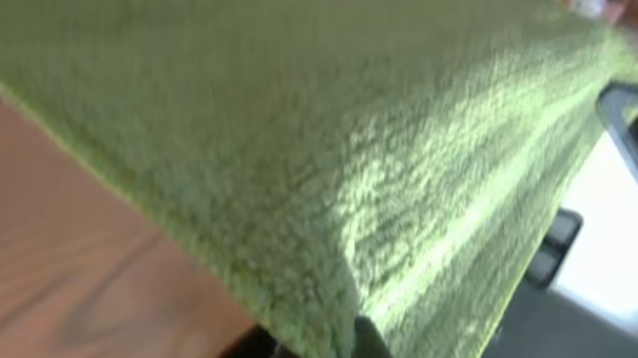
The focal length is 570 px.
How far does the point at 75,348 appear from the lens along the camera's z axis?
1.032ft

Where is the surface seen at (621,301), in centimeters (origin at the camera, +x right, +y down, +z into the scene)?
(160.3, 64.7, 299.1)

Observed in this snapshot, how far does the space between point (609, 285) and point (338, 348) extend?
333.1cm

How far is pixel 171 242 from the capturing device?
345 millimetres

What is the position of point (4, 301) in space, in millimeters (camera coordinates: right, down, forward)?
(-135, 53, 247)

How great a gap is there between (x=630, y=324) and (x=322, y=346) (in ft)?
11.329

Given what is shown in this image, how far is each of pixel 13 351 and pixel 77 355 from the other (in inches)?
2.10

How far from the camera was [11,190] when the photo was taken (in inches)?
8.57

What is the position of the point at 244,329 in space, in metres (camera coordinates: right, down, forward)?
(-0.071, 0.143, 0.550)

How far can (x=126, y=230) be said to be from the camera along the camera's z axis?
0.298m

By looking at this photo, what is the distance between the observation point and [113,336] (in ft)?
1.125

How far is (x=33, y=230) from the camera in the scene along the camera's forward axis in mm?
239

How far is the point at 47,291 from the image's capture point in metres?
0.268

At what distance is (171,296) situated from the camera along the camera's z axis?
0.381 metres

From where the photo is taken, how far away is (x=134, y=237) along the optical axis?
12.10 inches
